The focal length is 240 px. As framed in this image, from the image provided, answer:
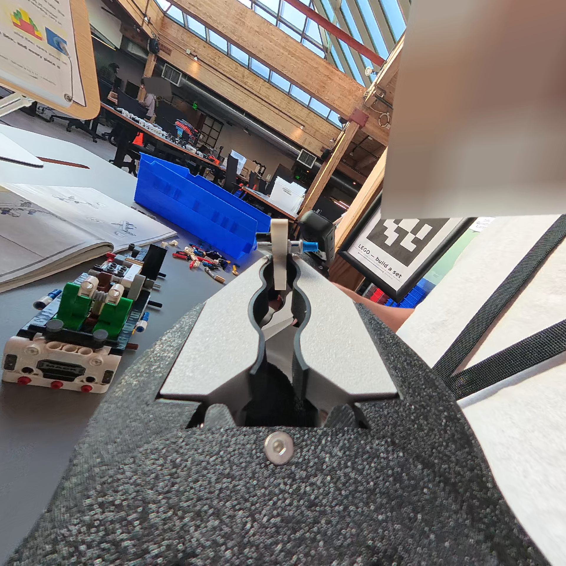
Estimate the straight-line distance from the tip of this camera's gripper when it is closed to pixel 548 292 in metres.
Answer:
0.209

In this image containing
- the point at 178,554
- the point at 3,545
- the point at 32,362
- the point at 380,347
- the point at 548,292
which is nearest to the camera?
the point at 178,554

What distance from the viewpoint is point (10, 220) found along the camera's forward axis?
23.9 centimetres

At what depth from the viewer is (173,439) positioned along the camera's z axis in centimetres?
5.1

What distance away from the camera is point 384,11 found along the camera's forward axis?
4333 millimetres

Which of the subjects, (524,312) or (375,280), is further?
(375,280)

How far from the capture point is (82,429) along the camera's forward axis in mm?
144

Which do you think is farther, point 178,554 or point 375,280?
point 375,280

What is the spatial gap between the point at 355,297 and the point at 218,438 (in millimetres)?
409

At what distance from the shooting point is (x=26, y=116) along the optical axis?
3.519 meters

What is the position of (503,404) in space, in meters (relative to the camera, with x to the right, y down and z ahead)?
(0.160, 0.088, 0.173)

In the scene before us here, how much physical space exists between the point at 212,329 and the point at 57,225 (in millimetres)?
297

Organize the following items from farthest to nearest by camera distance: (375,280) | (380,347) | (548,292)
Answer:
(375,280), (548,292), (380,347)

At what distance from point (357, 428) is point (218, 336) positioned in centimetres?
5.0

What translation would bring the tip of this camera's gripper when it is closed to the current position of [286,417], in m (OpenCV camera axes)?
(0.003, 0.138, 0.065)

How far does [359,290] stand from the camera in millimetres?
738

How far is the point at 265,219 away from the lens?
699 millimetres

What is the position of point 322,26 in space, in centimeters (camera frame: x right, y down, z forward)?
(69.4, -449.8, 415.8)

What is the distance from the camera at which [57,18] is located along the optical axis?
1.278ft

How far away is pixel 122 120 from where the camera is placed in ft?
9.261

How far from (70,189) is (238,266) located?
314 millimetres

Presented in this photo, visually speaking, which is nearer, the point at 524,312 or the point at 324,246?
the point at 524,312

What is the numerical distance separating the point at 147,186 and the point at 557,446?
0.662 m

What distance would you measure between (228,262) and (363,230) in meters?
0.444

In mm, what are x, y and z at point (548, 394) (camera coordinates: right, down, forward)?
(174, 73, 156)

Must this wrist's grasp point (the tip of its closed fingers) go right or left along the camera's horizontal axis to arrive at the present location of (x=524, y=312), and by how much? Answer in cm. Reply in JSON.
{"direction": "right", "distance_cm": 19.4}

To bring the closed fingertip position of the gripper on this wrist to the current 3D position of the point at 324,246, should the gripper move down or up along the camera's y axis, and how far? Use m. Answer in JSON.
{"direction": "up", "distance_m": 0.032}
